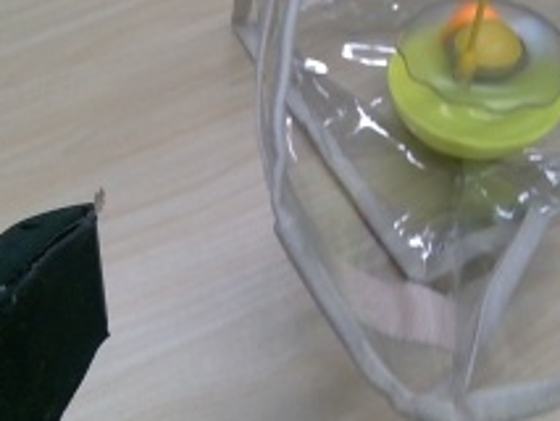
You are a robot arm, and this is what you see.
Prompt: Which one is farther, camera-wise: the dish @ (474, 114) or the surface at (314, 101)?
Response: The surface at (314, 101).

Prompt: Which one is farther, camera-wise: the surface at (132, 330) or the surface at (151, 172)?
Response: The surface at (151, 172).

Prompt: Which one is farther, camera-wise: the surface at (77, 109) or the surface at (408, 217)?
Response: The surface at (77, 109).

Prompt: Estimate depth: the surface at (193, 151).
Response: 0.317 m.

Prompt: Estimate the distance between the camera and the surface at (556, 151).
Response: 0.299 m.

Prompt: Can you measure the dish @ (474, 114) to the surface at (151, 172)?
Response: 0.169 m.

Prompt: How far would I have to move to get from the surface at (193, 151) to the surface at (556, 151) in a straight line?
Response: 0.197 m.

